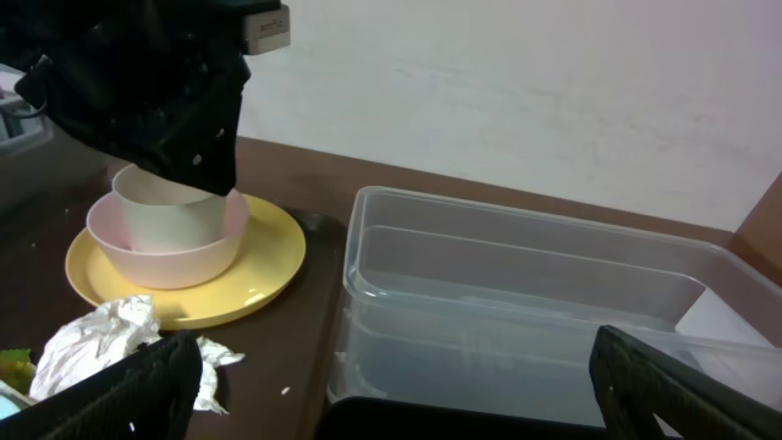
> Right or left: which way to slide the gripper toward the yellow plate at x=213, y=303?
Left.
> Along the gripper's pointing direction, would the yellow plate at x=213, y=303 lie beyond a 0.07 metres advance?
Yes.
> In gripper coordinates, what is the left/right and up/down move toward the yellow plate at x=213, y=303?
Left 0.137 metres, down 0.117 metres.
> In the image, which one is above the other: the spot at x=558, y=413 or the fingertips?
The fingertips.
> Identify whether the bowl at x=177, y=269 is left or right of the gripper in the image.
Left.
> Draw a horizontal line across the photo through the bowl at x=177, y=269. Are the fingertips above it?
No.
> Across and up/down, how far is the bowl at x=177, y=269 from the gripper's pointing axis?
Left 0.158 metres, down 0.086 metres.
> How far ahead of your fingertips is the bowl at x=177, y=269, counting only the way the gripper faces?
0.180 metres.
